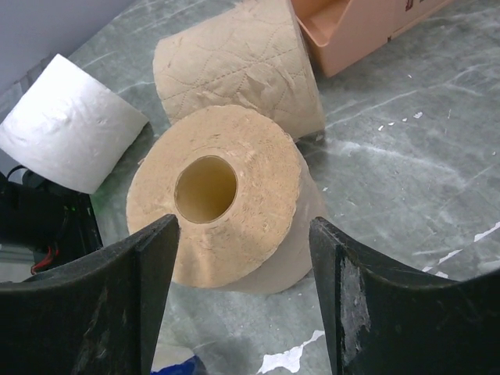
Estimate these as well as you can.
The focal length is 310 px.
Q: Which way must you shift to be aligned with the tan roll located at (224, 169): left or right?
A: Easy: left.
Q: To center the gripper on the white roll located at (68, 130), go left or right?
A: The white roll located at (68, 130)? left.
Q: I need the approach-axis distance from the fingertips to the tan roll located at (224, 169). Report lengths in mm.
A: Approx. 46mm.
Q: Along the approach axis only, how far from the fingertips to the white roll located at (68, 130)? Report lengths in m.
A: Approximately 0.132m.
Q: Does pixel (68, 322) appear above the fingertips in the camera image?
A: No.
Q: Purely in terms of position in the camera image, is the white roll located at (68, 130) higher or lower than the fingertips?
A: In the camera image, the white roll located at (68, 130) appears higher than the fingertips.
